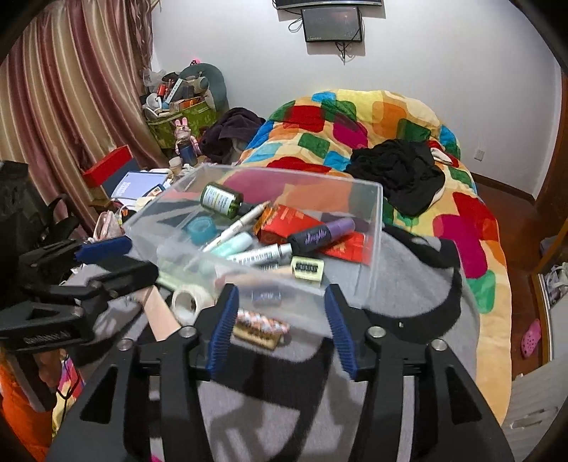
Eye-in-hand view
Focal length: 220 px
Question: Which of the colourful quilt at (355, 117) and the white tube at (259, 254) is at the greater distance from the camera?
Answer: The colourful quilt

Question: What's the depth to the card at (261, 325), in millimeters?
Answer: Roughly 173 millimetres

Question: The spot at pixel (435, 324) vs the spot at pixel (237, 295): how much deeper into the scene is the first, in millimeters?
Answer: Roughly 51 millimetres

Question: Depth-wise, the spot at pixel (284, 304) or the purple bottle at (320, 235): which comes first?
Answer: The spot at pixel (284, 304)

